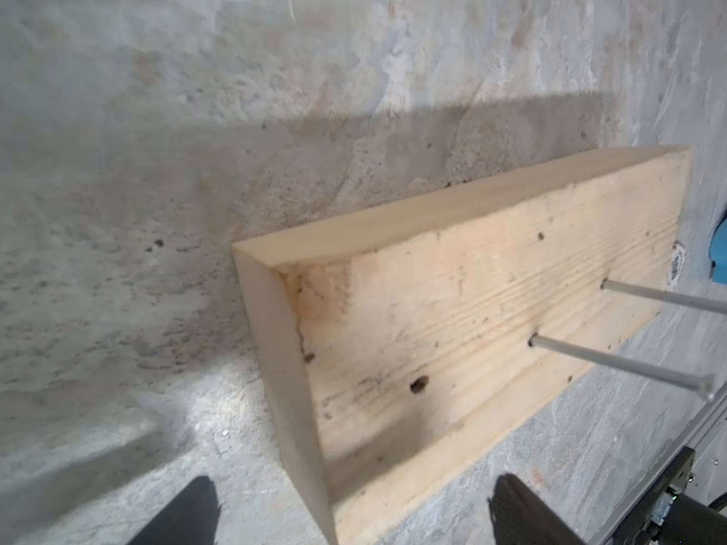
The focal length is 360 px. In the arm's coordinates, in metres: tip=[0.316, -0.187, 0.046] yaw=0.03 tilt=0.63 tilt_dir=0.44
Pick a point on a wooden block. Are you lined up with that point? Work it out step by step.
Wooden block: pixel (398, 299)
Going straight down, the gripper lands at: (356, 485)
Error right in the picture ≈ 0.007 m
Error up in the picture ≈ 0.048 m
Picture right, in the arm's axes = (cos(yaw), sin(yaw)) = (cos(0.03), sin(0.03)) = (1.000, 0.030)
Picture up, in the arm's axes = (-sin(yaw), cos(yaw)) = (-0.030, 1.000)
Move = error right · picture right + error up · picture up = 0.007 · (1.000, 0.030) + 0.048 · (-0.030, 1.000) = (0.006, 0.048) m
Target = tip + move = (0.316, -0.187) + (0.006, 0.048) = (0.322, -0.139) m
Distance to move = √(0.006² + 0.048²) = 0.048 m
Lined up (within 0.02 m)? 0.048 ≥ 0.02, so no
